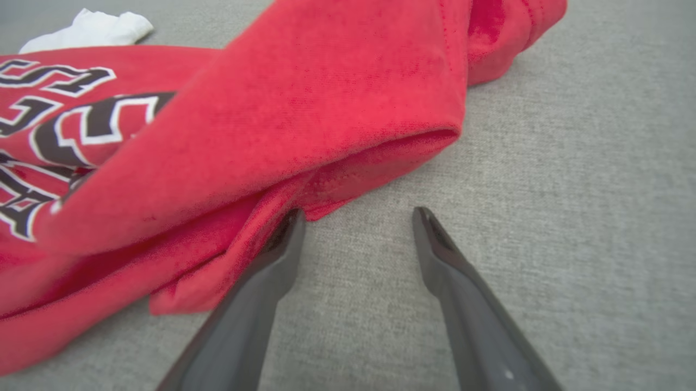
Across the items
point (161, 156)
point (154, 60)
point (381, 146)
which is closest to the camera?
point (161, 156)

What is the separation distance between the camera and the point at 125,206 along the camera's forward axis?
0.07 meters

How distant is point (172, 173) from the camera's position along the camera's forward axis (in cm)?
6.7

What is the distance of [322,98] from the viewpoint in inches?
2.85

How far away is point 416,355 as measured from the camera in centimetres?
8.3

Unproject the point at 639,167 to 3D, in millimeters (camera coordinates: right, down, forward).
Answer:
(120, -11, 104)

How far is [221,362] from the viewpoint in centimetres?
5.5

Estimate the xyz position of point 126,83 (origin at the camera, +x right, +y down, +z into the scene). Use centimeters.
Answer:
(-11.1, -5.6, 13.1)

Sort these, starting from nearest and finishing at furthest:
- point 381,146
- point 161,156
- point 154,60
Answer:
point 161,156 < point 381,146 < point 154,60

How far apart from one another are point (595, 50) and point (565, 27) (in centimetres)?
2.6

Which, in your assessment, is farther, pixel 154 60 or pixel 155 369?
pixel 154 60

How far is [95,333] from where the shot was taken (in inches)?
3.85

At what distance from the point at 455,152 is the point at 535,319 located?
0.222ft

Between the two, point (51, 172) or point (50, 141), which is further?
point (51, 172)

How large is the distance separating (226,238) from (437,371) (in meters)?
0.08

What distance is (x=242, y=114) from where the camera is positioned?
6.8 cm

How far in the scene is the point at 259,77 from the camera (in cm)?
6.7

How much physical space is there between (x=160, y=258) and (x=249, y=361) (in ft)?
0.16

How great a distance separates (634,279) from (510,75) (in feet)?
0.34

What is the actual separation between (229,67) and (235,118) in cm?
1.3

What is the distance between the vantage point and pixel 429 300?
90mm

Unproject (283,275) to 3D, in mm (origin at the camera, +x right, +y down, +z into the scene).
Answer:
(-19, 24, 81)

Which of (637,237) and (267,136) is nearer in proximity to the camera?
(267,136)
